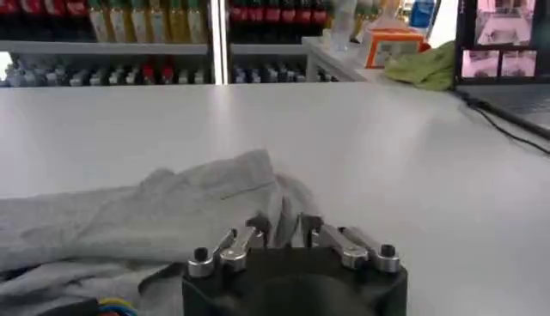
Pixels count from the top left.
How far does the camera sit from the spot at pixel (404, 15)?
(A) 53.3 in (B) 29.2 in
A
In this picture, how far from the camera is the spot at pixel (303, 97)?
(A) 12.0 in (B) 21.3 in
B
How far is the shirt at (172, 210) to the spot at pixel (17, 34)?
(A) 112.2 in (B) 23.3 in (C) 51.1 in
C
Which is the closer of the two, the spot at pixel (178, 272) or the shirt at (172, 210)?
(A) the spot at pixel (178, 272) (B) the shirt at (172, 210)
A
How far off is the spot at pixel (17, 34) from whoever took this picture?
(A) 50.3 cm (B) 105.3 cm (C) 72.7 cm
B
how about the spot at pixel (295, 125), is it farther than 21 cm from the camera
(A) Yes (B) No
A
